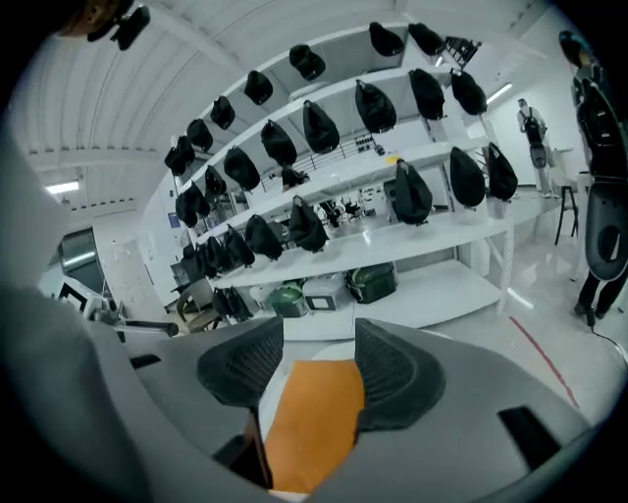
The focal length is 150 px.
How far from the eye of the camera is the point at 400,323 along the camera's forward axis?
2.337 ft

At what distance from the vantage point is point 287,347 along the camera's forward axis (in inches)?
40.03

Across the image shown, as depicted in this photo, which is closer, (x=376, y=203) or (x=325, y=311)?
(x=325, y=311)

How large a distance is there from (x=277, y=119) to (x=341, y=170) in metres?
0.419

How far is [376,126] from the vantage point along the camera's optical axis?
478 millimetres

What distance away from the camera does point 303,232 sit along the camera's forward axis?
64.7cm

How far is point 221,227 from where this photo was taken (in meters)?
0.837

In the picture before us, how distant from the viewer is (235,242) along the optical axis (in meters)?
0.779

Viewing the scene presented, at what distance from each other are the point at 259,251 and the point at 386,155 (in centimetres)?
72.1

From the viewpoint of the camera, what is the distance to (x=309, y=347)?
3.169ft

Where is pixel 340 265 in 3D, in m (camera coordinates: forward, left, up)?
(0.705, -0.126, -0.092)

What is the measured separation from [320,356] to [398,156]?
0.990 meters

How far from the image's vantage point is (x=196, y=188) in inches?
30.95

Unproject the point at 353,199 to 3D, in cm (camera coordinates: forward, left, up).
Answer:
(571.4, -156.3, 186.4)

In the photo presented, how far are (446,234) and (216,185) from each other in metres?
1.264

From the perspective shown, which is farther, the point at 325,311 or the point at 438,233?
the point at 325,311

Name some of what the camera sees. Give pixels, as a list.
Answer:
- orange pillow [314,412]

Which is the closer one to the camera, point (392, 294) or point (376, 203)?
point (392, 294)
